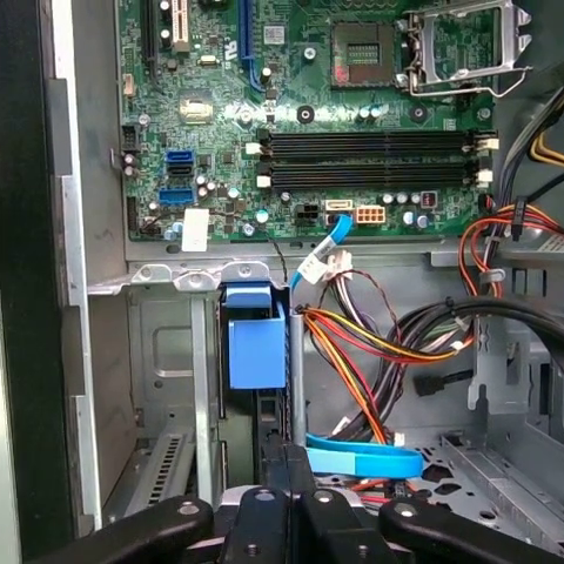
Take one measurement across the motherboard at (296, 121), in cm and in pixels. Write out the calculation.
Real size ≈ 24.3 cm
Opposite edges: (121, 121), (491, 121)
Size in pixels = 491 − 121 = 370 px
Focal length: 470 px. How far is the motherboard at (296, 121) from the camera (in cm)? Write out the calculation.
Depth = focal length × real size ÷ size in pixels = 470 × 24.3 ÷ 370 = 30.9 cm
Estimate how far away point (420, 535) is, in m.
0.097
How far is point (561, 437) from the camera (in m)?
0.314
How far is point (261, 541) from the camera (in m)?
0.086
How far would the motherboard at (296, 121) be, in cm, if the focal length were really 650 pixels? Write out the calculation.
Depth = focal length × real size ÷ size in pixels = 650 × 24.3 ÷ 370 = 42.7 cm
